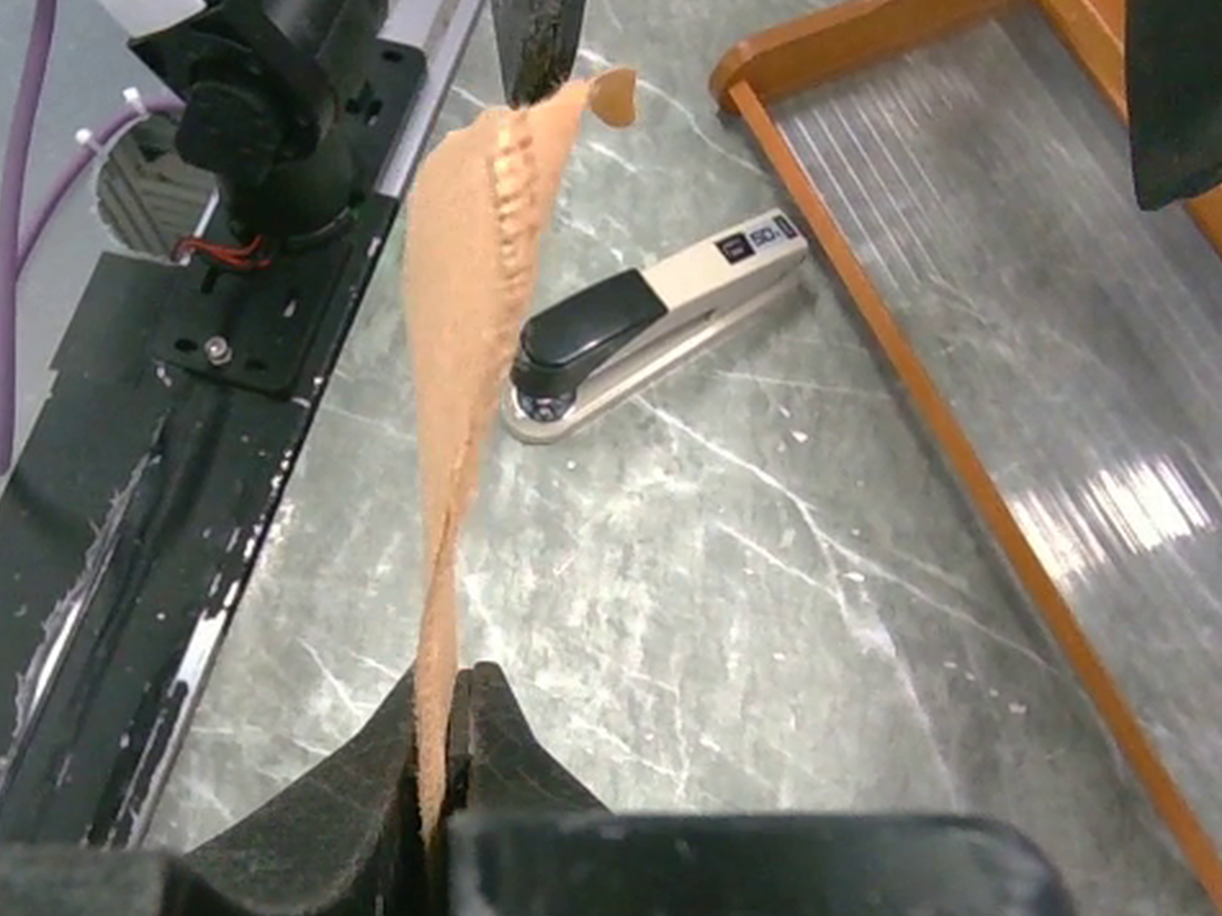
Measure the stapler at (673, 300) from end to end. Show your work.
Real span ≈ 14.8 cm
Opposite edges: (505, 404), (794, 226)
Span in pixels = sqrt((794 - 505)^2 + (404 - 226)^2) = 339 px
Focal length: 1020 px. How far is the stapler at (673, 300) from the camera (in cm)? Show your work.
Depth = focal length * real span / span in pixels = 1020 * 14.8 / 339 = 44.5 cm
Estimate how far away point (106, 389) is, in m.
0.461
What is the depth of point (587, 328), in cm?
40.7
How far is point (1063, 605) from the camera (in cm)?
39.9
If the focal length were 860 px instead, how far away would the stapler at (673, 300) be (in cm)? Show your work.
Depth = focal length * real span / span in pixels = 860 * 14.8 / 339 = 37.5 cm
